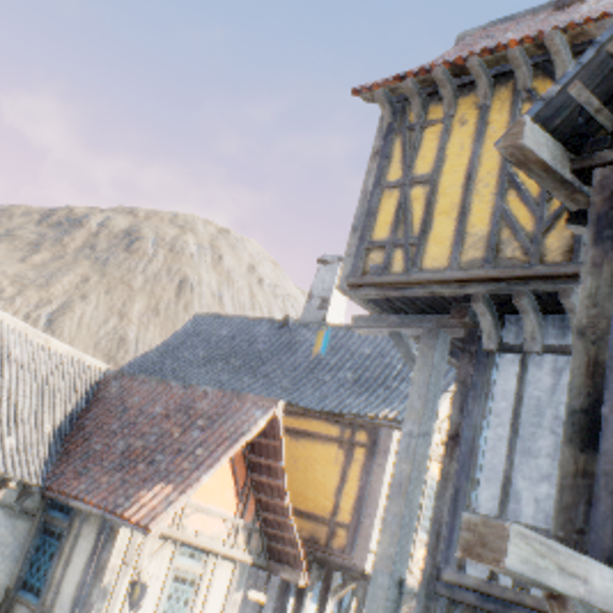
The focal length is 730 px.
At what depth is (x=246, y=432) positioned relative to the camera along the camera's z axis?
14831 mm

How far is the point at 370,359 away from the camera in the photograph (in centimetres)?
2031

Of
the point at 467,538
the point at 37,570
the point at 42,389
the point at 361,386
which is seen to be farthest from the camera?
the point at 361,386

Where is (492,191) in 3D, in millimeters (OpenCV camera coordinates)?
(2103, -1397, 8837)

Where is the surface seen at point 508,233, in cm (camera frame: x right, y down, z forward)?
(216, -88, 847)

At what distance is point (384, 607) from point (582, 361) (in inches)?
174

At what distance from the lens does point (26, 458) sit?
47.9ft

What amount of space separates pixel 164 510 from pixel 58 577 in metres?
2.75

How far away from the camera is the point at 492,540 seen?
362 cm

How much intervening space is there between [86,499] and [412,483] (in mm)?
7245

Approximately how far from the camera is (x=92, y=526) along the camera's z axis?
14.1 metres

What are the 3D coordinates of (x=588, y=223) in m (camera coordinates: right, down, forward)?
(2.05, -0.67, 5.80)

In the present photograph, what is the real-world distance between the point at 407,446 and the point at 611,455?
14.3 feet

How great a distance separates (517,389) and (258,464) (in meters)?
8.95

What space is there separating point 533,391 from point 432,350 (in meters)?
1.54

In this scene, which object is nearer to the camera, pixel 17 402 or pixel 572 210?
pixel 572 210

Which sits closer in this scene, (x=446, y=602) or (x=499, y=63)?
(x=446, y=602)

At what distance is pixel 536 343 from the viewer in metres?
8.31

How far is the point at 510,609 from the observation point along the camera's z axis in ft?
24.8

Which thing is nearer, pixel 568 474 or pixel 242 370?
pixel 568 474

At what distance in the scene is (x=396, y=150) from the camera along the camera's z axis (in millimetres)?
10230

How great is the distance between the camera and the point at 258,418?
598 inches

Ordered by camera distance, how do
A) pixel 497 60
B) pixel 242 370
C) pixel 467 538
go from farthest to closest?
pixel 242 370 > pixel 497 60 > pixel 467 538
